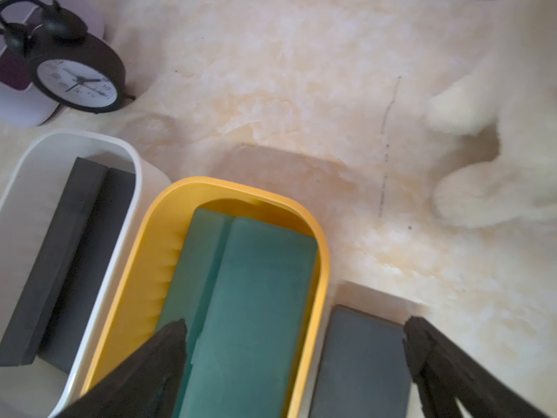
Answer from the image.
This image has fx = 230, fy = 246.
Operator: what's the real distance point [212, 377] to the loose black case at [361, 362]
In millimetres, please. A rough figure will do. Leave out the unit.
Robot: 112
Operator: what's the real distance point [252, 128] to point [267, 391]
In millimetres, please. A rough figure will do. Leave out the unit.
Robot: 239
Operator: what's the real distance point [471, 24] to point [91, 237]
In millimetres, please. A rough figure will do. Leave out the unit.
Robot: 462
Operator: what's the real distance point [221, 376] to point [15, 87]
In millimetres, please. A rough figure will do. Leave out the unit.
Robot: 415
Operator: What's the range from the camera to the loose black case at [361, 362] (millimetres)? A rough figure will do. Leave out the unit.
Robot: 182
